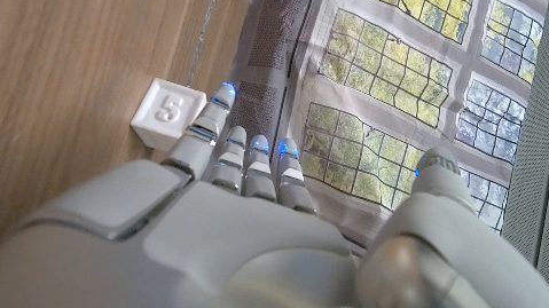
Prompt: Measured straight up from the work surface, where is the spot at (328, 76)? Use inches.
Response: 9.0 inches

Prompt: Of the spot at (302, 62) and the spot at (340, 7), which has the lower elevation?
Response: the spot at (302, 62)

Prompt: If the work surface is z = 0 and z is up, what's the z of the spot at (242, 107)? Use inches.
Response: 2.2 inches

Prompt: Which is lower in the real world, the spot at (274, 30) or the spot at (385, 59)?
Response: the spot at (274, 30)

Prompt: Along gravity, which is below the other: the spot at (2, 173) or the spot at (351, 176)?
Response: the spot at (2, 173)

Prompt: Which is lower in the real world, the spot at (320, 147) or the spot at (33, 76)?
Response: the spot at (33, 76)

